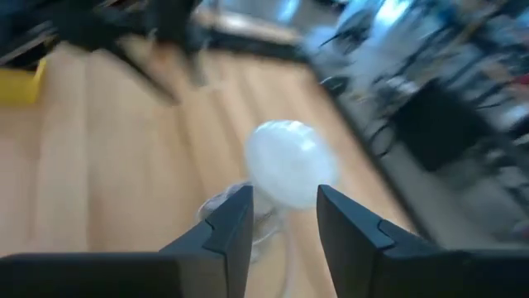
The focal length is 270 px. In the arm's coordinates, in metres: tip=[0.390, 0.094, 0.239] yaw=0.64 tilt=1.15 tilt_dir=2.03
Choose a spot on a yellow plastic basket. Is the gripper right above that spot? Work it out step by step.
Yellow plastic basket: pixel (21, 82)
Spot straight below the gripper: below the picture
Offset right in the picture ≈ -0.242 m
Offset up in the picture ≈ 0.210 m
Picture right, in the arm's axes = (cos(yaw), sin(yaw)) = (cos(0.64), sin(0.64)) = (0.802, 0.597)
Picture up, in the arm's axes = (-sin(yaw), cos(yaw)) = (-0.597, 0.802)
Move = offset right × picture right + offset up × picture up = -0.242 × (0.802, 0.597) + 0.210 × (-0.597, 0.802) = (-0.319, 0.024) m
Target = tip + move = (0.390, 0.094) + (-0.319, 0.024) = (0.071, 0.118) m
Distance to move = √((-0.319)² + 0.024²) = 0.320 m
Lined up (within 0.02 m)? 0.320 ≥ 0.02, so no
